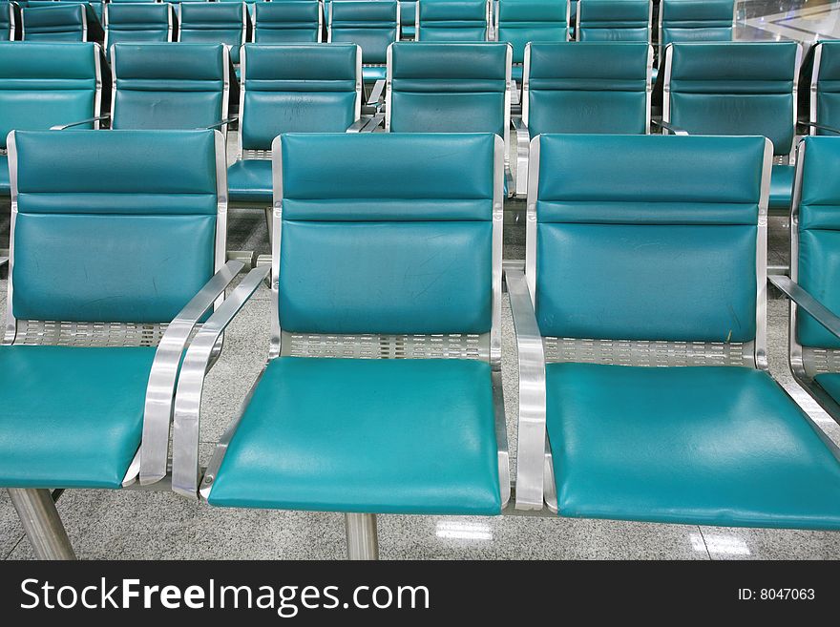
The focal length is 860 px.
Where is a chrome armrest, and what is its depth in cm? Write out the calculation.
Position in the image: (528, 394)
Edge pixels: (518, 268), (534, 509)
Apparent size = √((534 − 518)² + (509 − 268)²) = 242 px
Actual size ≈ 40.1 cm
Depth = focal length × actual size ÷ apparent size = 860 × 40.1 ÷ 242 = 142.5 cm
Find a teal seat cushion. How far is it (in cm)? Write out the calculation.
Position in the image: (366, 437)
Edge pixels: (228, 449), (494, 431)
Apparent size = √((494 − 228)² + (449 − 431)²) = 267 px
Actual size ≈ 46.5 cm
Depth = focal length × actual size ÷ apparent size = 860 × 46.5 ÷ 267 = 149.8 cm
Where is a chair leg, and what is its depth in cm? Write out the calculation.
Position in the image: (42, 523)
Edge pixels: (19, 489), (62, 558)
Apparent size = √((62 − 19)² + (558 − 489)²) = 81 px
Actual size ≈ 15.2 cm
Depth = focal length × actual size ÷ apparent size = 860 × 15.2 ÷ 81 = 161.4 cm
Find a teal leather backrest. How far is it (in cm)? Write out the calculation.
Position in the image: (647, 236)
Edge pixels: (529, 236), (756, 236)
Apparent size = 756 − 529 = 227 px
Actual size ≈ 47.8 cm
Depth = focal length × actual size ÷ apparent size = 860 × 47.8 ÷ 227 = 181.1 cm
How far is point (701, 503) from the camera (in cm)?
138.4
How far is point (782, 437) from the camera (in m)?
1.502
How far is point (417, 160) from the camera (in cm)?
180.9
